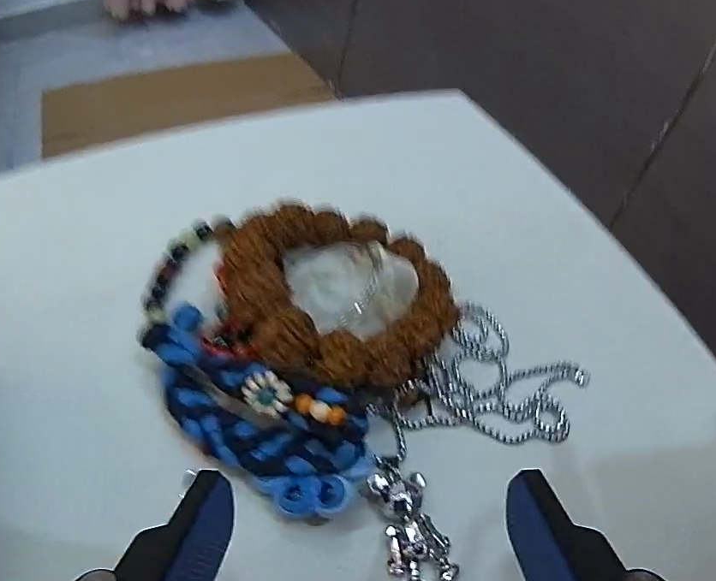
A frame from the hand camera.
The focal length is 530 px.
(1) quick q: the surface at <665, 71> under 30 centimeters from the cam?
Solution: nope
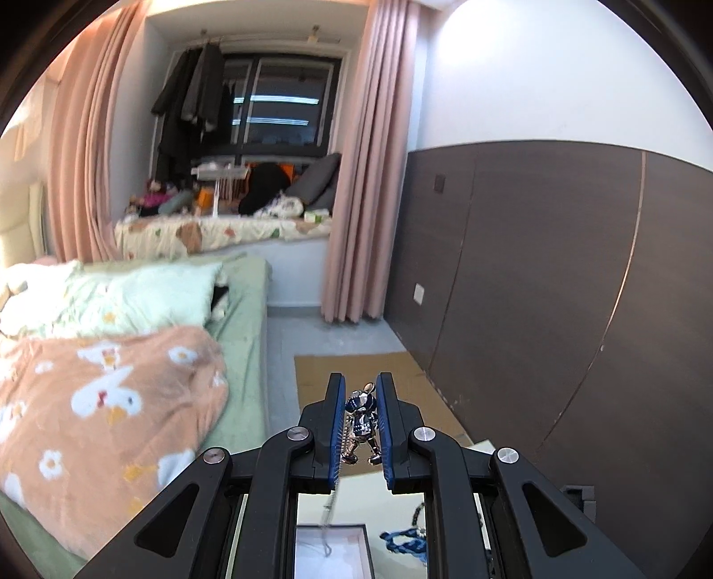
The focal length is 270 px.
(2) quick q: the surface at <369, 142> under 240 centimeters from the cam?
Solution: yep
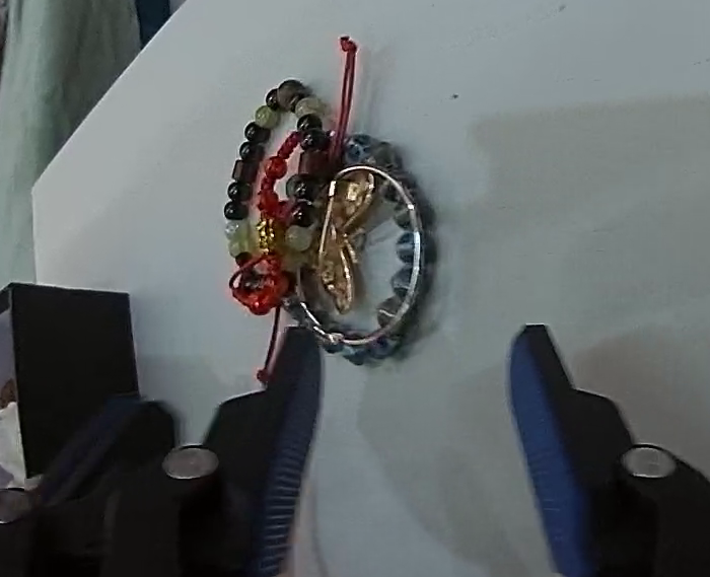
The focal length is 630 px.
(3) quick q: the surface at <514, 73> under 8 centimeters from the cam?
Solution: nope
